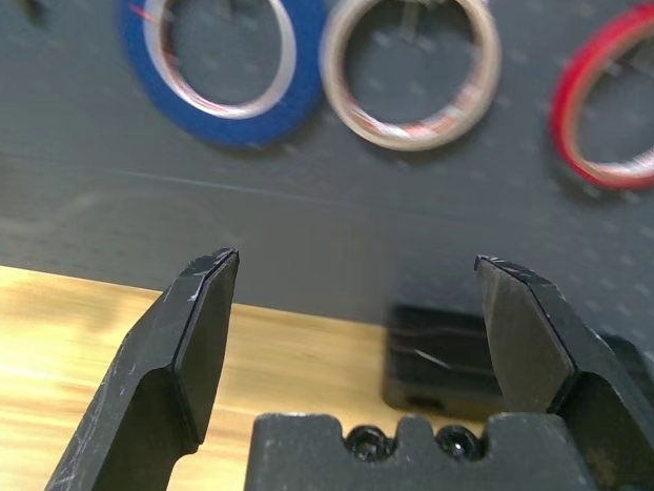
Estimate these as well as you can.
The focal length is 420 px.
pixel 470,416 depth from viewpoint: 11.8 inches
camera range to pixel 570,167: 9.3 inches
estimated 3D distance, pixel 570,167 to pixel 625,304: 5.7 inches
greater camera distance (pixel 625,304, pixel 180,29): pixel 625,304
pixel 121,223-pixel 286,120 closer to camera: pixel 286,120
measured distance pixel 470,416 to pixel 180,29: 12.4 inches
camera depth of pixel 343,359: 13.6 inches
